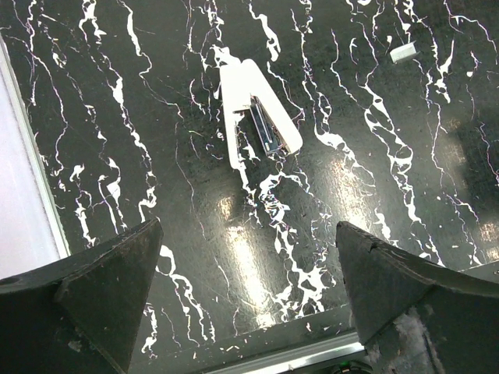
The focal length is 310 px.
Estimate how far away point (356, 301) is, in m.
0.122
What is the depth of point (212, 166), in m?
0.334
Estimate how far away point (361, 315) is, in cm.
11.7
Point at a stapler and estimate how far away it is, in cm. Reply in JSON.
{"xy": [246, 91], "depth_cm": 30.3}
